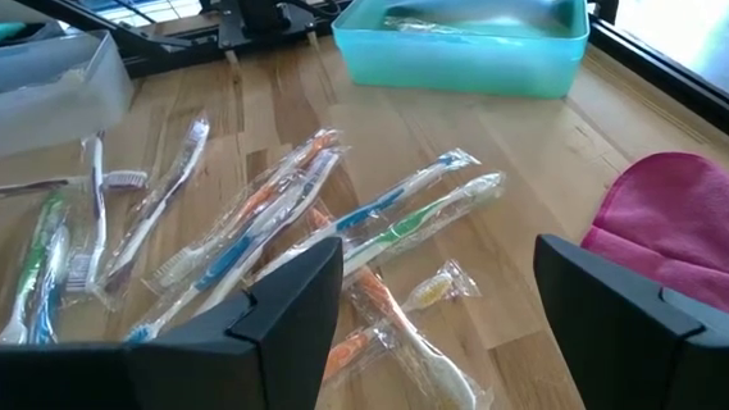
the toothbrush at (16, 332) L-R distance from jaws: left: 10.3 in
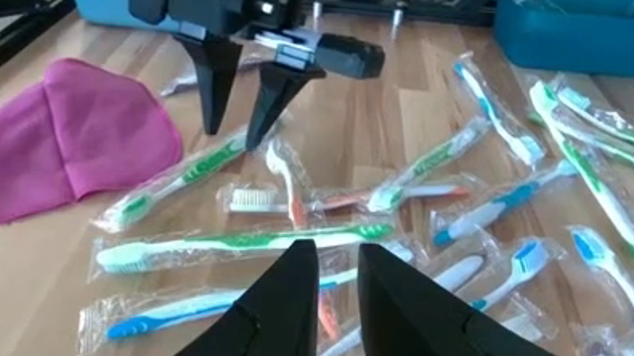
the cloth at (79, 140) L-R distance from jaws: left: 7.2 in
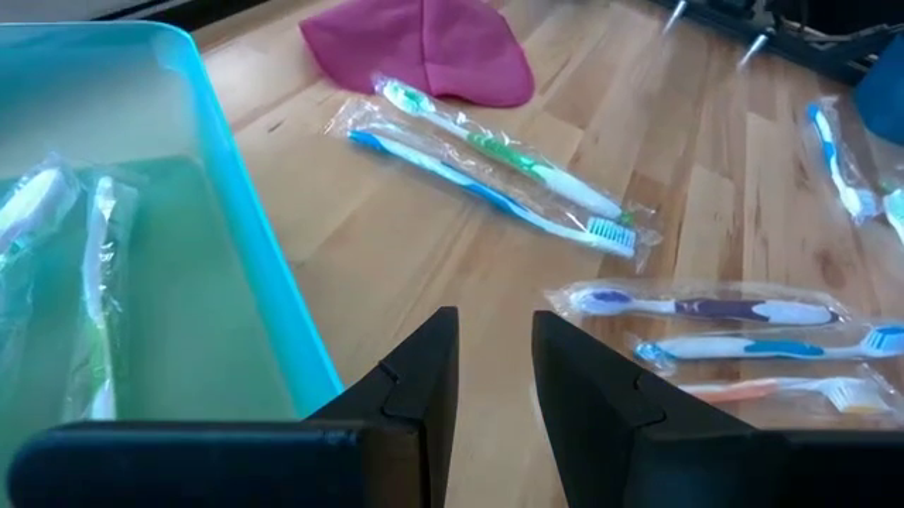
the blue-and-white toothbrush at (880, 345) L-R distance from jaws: right: 9.4 in
